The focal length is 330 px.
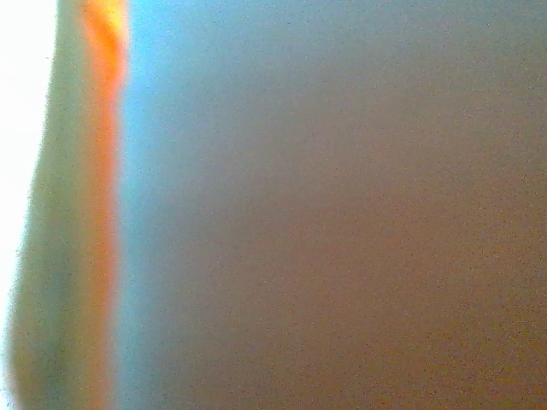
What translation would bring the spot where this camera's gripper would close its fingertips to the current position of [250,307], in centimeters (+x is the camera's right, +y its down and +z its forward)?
(-0.8, -0.4, 0.3)

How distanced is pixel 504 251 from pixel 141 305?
0.10 meters

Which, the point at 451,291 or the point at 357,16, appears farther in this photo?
the point at 357,16

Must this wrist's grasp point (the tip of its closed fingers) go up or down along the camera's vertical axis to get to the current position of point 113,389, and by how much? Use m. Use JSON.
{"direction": "down", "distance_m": 0.019}

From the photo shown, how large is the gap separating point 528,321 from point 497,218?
0.03m

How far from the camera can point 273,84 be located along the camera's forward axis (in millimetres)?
118

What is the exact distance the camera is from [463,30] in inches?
4.64

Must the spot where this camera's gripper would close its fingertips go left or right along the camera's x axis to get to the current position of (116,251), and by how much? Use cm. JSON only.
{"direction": "left", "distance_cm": 5.2}

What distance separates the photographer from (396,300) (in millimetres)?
90

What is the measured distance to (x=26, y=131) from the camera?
0.408ft

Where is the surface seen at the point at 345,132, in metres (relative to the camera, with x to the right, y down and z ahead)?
(0.024, -0.023, 0.109)

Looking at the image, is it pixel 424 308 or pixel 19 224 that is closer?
pixel 424 308

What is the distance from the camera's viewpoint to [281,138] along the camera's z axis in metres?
0.11

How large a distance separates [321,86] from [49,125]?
0.338ft

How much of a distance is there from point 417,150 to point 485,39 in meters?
0.05

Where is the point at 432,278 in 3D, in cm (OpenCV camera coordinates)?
(4.4, 2.0, 9.1)

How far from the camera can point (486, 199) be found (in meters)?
0.10

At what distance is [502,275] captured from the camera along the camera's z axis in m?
0.09

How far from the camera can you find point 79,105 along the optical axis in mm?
127

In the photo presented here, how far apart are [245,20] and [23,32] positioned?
0.322ft

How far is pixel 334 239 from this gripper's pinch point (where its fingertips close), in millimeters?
30

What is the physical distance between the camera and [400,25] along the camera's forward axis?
0.396ft

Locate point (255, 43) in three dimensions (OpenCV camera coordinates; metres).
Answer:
(-0.007, -0.061, 0.126)

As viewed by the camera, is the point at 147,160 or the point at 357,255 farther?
the point at 147,160
